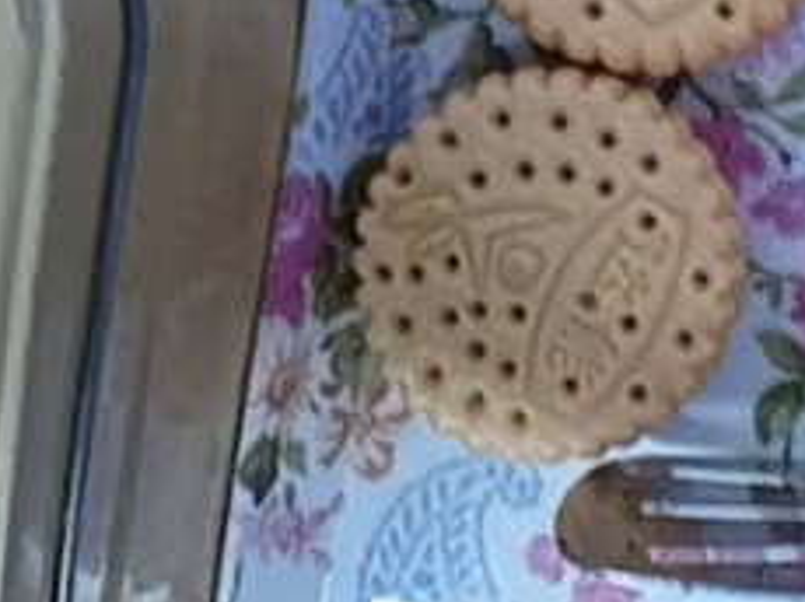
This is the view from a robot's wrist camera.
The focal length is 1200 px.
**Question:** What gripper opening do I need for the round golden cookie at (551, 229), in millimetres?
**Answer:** I'd say 46 mm.

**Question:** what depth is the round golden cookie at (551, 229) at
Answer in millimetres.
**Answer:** Estimated at 136 mm.

